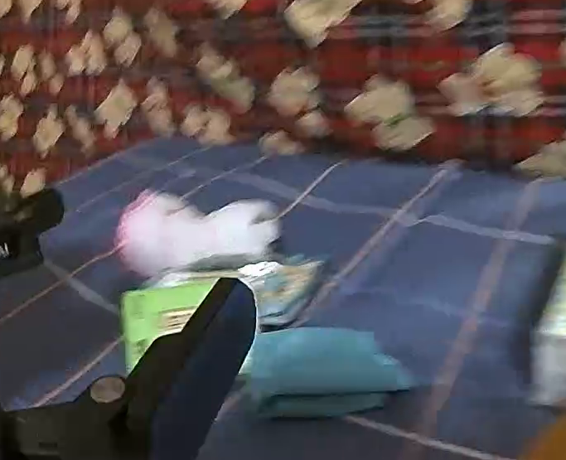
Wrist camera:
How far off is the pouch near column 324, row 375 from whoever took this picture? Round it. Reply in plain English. Looks like 22 centimetres.
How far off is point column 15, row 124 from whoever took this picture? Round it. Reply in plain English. Looks like 81 centimetres.
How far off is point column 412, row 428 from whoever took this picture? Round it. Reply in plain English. Looks like 21 centimetres.
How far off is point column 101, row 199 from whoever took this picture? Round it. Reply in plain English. Looks like 47 centimetres.
